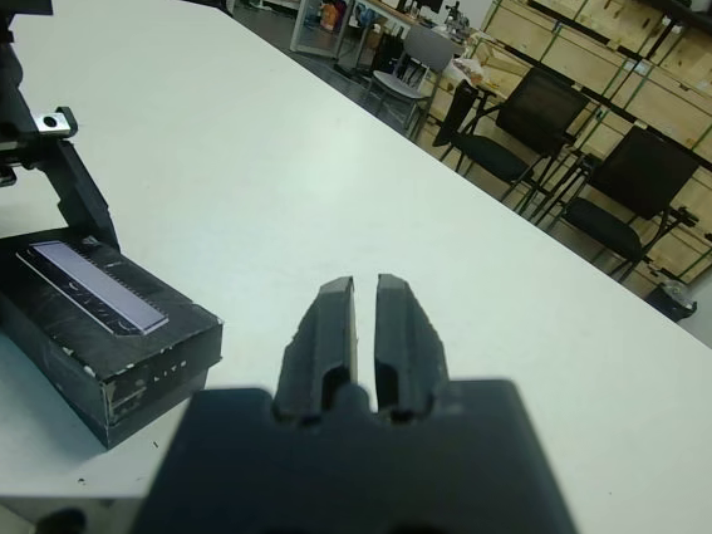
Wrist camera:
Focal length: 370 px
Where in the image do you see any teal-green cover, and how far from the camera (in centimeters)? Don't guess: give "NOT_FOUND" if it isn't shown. NOT_FOUND
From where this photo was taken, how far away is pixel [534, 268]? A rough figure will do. 46 cm
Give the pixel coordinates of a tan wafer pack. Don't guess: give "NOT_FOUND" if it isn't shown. NOT_FOUND
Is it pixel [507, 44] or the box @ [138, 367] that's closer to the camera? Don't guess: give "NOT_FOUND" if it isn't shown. The box @ [138, 367]
